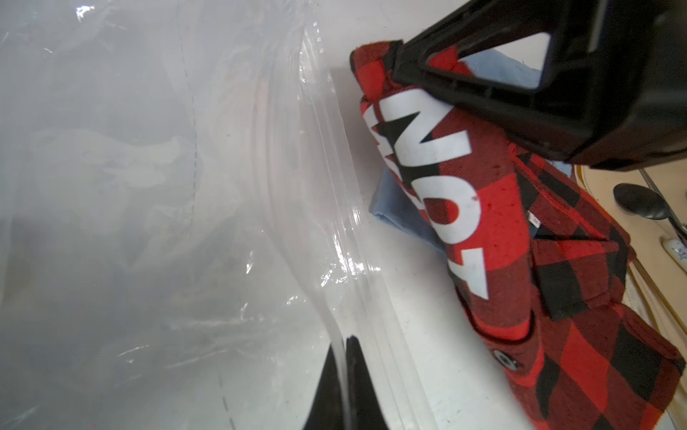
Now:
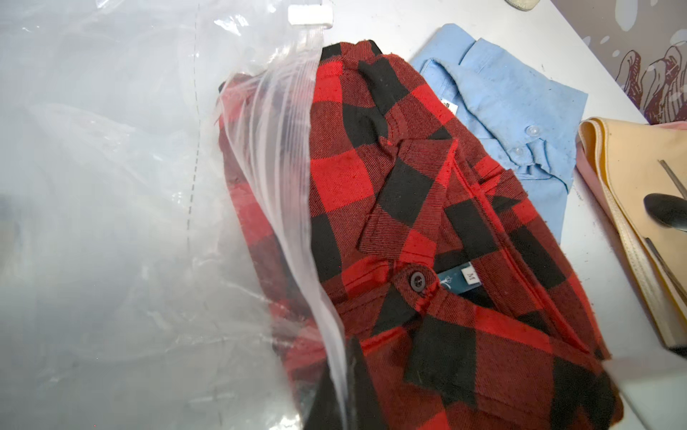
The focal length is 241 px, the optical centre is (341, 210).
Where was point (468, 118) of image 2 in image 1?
hidden
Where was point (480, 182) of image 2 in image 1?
hidden
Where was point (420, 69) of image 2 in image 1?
hidden
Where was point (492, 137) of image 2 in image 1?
hidden
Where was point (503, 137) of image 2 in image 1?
hidden
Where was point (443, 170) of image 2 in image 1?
hidden
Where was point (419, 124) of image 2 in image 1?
hidden
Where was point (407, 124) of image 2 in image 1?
hidden
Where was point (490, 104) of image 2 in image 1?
hidden
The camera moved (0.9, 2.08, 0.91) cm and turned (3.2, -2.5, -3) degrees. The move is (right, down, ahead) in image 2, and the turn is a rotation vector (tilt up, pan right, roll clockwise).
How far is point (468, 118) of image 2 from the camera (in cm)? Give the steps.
Same point in image 1: hidden, so can't triangulate
Depth ≈ 25.6 cm
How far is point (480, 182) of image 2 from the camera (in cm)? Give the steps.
Same point in image 1: hidden, so can't triangulate
Depth ≈ 16.7 cm
